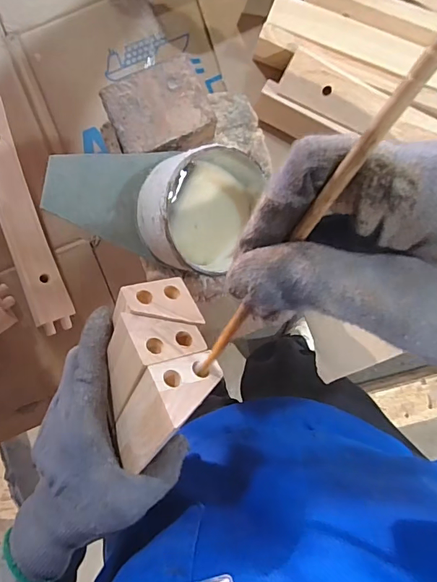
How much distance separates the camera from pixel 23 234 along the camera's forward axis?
0.434 m

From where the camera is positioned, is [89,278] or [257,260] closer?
[257,260]

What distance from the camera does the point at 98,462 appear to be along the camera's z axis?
0.249 meters

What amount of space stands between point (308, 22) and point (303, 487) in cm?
43.8

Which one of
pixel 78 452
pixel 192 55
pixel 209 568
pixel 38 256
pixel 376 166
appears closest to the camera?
pixel 376 166

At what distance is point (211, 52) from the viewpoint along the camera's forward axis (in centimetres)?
48.2

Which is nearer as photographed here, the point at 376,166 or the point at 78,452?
the point at 376,166

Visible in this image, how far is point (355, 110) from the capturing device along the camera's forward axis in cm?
46.1

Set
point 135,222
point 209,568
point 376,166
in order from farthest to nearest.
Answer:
point 135,222 → point 209,568 → point 376,166

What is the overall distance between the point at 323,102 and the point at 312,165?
1.188 ft

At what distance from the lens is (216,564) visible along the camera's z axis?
0.212 metres

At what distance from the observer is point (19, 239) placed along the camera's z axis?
0.433 meters

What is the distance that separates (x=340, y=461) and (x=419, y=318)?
0.601ft

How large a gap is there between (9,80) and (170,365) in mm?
418

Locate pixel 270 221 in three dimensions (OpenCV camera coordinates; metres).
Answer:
(0.016, -0.024, 0.149)

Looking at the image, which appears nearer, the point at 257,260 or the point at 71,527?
the point at 257,260

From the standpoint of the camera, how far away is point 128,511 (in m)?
0.241

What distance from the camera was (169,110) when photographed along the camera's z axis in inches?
11.69

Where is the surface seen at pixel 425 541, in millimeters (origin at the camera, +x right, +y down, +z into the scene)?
(91, 113, 204)

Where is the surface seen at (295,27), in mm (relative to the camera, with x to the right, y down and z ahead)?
(73, -267, 451)

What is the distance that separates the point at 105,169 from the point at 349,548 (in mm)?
254

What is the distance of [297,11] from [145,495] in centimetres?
46.9

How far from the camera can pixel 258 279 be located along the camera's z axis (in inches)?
5.75
